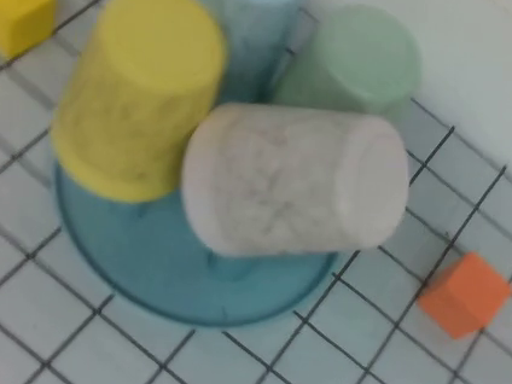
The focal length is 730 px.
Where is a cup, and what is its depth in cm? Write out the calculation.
Location: (294, 181)
Edge pixels: (181, 180), (408, 180)
Span in pixels = 408 - 181 = 227 px
True span ≈ 10.8 cm
Distance = focal length × true span / span in pixels = 730 × 10.8 / 227 = 34.7 cm
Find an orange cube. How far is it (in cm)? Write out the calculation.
Location: (464, 292)
Edge pixels: (437, 325), (494, 268)
Span in pixels = √((494 - 437)² + (325 - 268)²) = 81 px
True span ≈ 5.2 cm
Distance = focal length × true span / span in pixels = 730 × 5.2 / 81 = 46.9 cm
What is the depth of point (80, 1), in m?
0.509
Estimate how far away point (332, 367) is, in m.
0.453
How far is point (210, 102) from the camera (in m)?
0.352
